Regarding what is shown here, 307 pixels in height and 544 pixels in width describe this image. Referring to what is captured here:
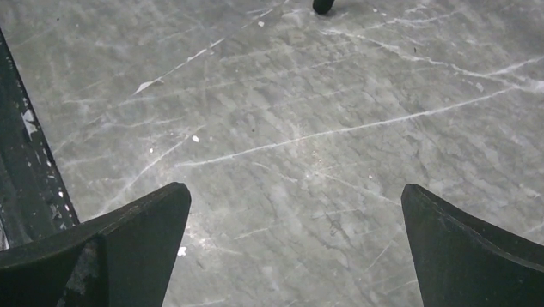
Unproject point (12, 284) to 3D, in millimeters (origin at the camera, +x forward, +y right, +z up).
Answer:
(69, -45, -23)

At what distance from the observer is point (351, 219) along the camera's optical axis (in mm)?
321

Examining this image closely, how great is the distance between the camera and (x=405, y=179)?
32.2 cm

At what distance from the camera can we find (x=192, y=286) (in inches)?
13.04

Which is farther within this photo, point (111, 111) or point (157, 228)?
point (111, 111)

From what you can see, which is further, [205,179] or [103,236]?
[205,179]

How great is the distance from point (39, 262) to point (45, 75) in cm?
42.5

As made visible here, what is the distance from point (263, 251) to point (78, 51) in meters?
0.309

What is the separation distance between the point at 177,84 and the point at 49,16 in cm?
19.8

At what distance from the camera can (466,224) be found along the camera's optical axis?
0.094m

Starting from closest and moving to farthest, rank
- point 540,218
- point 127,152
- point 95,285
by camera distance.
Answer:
point 95,285, point 540,218, point 127,152

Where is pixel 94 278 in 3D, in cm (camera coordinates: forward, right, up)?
(9.3, -4.2, -3.0)

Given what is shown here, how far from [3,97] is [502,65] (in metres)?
0.524

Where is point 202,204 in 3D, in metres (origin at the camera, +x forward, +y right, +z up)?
(0.352, -0.063, -0.047)

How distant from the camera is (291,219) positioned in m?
0.331

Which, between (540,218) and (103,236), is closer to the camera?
(103,236)

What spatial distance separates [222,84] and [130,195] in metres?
0.141

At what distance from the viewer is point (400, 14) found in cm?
37.3

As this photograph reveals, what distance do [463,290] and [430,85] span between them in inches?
11.62

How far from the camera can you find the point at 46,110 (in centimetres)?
41.9

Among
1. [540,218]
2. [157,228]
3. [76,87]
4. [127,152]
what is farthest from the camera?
[76,87]

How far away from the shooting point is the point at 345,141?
13.52 inches

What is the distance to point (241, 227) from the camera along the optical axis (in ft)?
1.110
